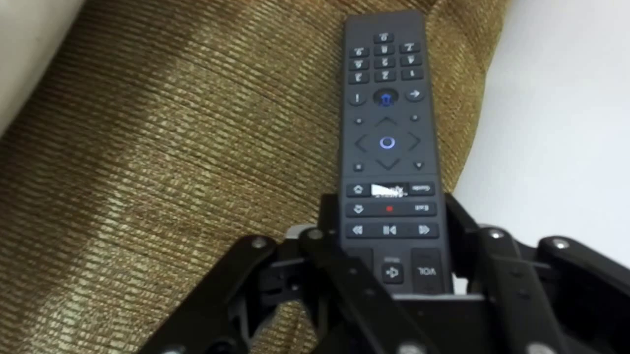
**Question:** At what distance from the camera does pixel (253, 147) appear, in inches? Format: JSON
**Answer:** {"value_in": 7.3}

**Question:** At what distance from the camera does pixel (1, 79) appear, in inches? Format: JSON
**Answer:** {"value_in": 5.0}

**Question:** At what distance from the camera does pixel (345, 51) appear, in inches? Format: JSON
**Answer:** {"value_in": 7.1}

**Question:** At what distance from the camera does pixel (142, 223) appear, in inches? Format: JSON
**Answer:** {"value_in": 6.8}

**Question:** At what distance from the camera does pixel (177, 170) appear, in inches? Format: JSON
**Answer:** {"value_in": 6.9}

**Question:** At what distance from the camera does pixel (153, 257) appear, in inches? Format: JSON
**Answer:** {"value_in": 6.7}

